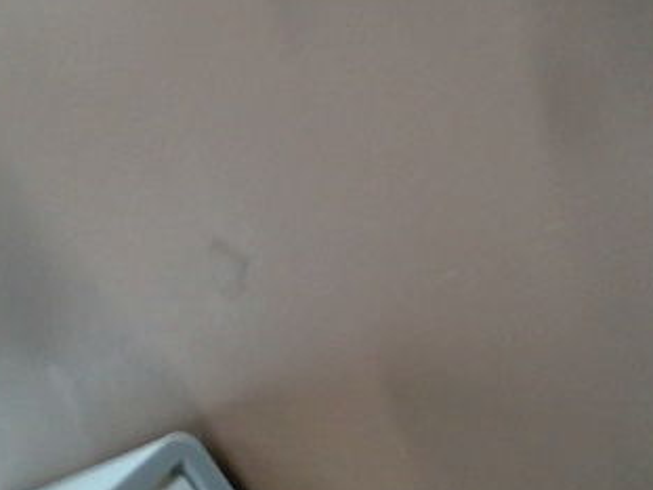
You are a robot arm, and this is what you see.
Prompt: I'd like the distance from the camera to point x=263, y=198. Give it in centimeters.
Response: Estimated at 30.7 cm.

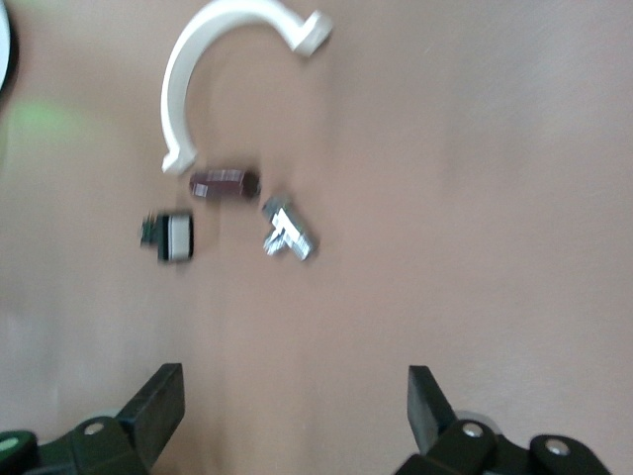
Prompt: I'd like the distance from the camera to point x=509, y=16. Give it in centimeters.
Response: Estimated at 26.3 cm.

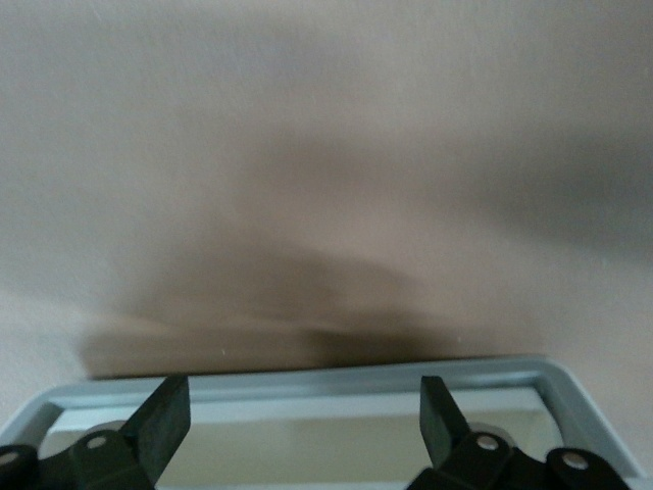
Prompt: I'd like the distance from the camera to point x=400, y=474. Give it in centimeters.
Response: Estimated at 21.2 cm.

